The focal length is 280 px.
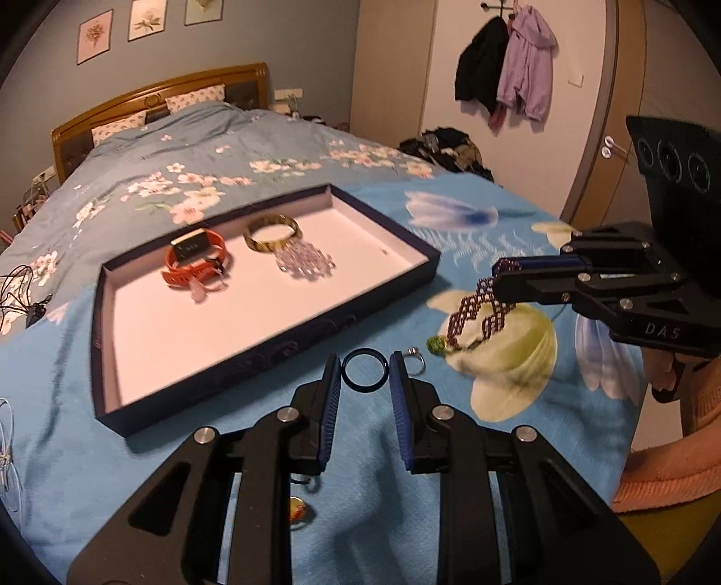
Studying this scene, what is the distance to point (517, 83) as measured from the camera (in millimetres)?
981

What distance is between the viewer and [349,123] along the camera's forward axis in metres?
2.397

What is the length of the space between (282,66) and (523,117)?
1.868 m

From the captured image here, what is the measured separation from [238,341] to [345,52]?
2760 millimetres

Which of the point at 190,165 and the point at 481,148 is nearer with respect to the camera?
the point at 190,165

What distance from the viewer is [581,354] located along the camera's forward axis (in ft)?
0.654

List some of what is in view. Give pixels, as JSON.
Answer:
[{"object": "bed", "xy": [189, 180]}, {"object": "shallow dark box", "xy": [271, 333]}, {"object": "silver ring", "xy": [418, 355]}]

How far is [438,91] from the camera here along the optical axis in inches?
60.08

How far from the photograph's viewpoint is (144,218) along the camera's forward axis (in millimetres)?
390

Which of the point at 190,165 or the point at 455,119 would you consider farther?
the point at 455,119

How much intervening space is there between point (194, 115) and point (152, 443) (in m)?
1.900

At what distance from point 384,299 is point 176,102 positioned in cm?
209.4

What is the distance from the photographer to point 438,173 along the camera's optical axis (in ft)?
2.527

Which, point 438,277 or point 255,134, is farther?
point 255,134

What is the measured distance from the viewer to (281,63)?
1.629 m

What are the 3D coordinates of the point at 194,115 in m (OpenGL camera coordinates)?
(-1.069, 1.107, -1.253)

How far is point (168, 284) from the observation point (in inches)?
8.80

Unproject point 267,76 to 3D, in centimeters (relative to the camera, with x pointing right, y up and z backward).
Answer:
(-77.2, 171.6, -163.3)
